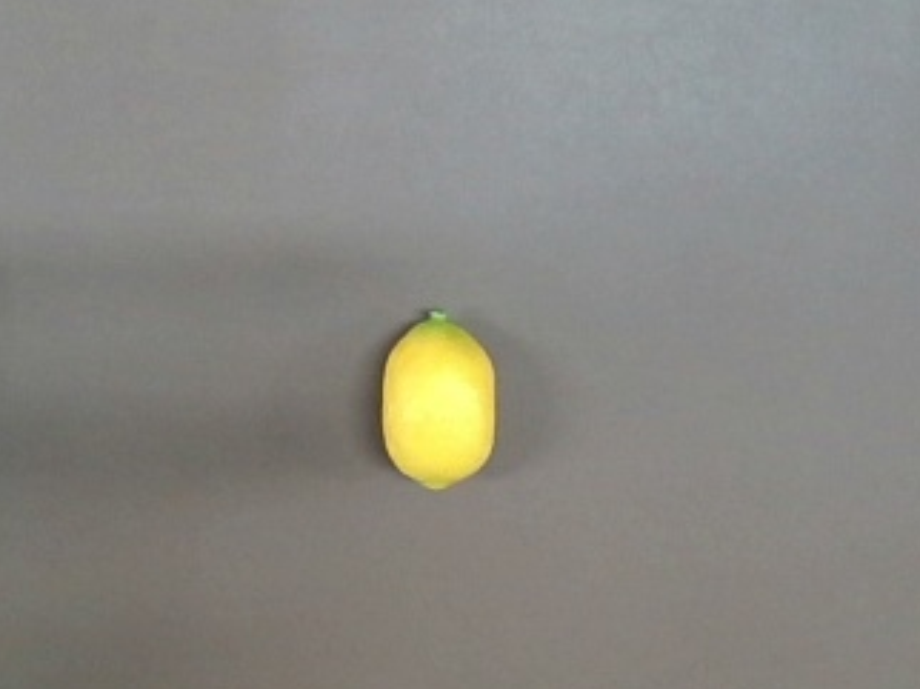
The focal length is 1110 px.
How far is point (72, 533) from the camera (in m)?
0.63
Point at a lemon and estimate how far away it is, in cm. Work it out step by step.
Position in the image: (438, 373)
Opposite edges: (438, 313), (438, 487)
Apparent size = 487 - 313 = 174 px
Physical size ≈ 9.1 cm
Distance = focal length * physical size / apparent size = 1110 * 9.1 / 174 = 58.1 cm
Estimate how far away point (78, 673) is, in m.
0.65
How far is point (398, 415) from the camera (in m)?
0.57
